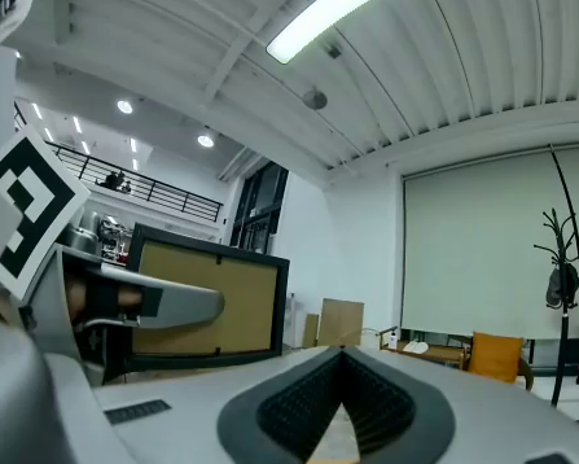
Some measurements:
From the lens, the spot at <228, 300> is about 18 centimetres away.
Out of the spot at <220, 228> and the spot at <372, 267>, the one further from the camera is the spot at <220, 228>.
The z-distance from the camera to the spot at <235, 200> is 760 centimetres.
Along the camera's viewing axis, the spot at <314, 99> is 148 centimetres out.
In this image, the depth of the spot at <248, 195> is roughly 720 centimetres.
